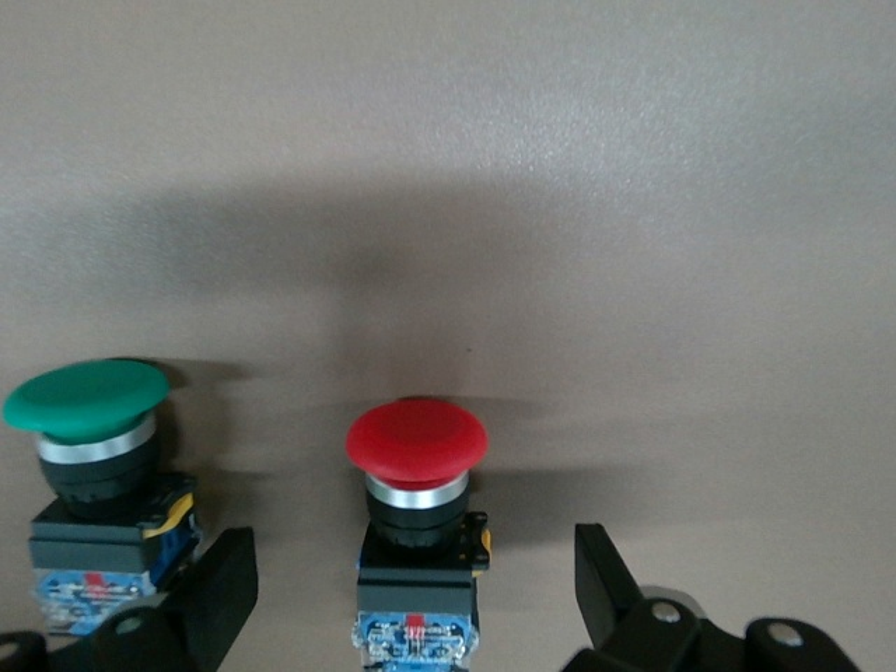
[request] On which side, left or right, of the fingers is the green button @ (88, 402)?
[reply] left
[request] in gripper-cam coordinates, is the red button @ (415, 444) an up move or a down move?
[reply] up
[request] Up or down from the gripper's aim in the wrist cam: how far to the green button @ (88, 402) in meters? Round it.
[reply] up 0.04 m
